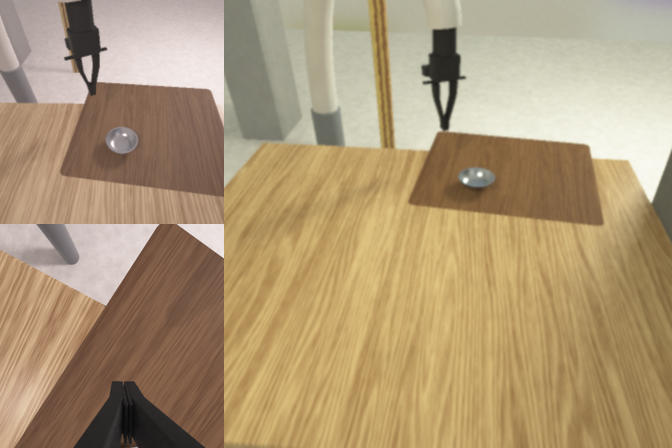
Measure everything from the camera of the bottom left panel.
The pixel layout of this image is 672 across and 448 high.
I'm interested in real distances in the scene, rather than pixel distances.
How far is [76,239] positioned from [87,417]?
1.002 metres

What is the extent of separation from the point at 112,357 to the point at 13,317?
0.426 ft

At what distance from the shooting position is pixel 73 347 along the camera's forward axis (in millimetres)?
208

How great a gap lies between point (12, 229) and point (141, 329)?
1121 mm

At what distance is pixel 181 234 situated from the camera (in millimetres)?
196

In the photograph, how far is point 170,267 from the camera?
0.200 m

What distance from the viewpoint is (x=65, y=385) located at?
21.3cm

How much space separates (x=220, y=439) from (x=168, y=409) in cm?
8.2

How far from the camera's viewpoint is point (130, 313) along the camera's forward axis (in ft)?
0.671

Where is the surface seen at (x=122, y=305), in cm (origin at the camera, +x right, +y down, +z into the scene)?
(1.3, -3.7, 20.3)

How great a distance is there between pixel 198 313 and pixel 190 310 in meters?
0.010

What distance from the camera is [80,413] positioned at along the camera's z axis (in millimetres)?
217

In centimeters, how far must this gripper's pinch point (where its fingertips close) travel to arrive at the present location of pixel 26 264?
18.3

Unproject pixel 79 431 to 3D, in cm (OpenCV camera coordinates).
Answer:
(-4.3, 12.4, 21.9)

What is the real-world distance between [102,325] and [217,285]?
0.145 meters

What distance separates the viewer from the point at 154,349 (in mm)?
210

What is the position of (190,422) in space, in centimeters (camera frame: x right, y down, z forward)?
(10.2, 11.2, 22.0)

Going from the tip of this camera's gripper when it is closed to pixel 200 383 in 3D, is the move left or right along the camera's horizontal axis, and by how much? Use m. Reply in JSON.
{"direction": "right", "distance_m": 0.103}

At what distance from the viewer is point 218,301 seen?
0.205 meters

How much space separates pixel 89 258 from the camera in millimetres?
971
